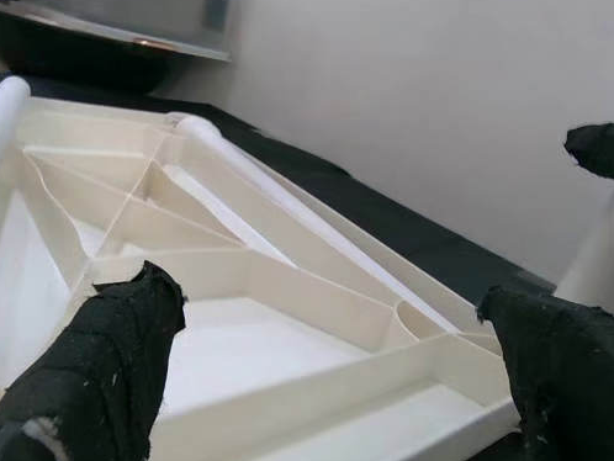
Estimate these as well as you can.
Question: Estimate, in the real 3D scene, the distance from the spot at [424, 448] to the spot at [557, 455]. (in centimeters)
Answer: 11.9 cm.

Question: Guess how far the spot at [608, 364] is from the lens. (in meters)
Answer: 0.068 m.

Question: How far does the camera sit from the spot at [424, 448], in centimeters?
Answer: 18.5 cm.

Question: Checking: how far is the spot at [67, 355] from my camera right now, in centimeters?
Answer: 6.5 cm.

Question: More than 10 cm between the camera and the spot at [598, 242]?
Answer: Yes.

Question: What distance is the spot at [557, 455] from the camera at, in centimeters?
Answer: 7.5 cm.

